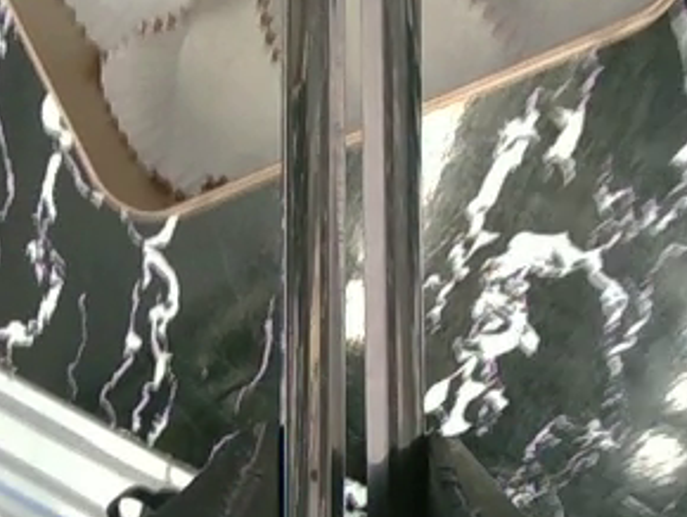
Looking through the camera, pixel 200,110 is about 30.1 cm away.
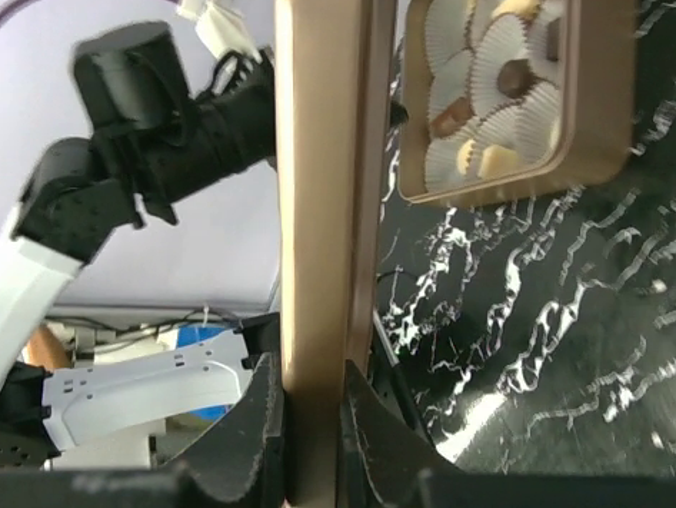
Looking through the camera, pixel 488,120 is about 44.5 cm away.
